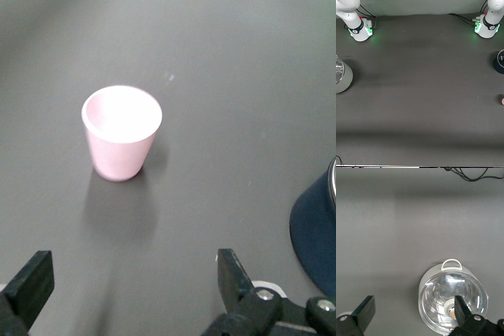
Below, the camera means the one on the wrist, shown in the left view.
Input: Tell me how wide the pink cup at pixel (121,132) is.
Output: Approx. 7.1cm.
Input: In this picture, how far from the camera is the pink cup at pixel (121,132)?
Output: Approx. 32.5cm.
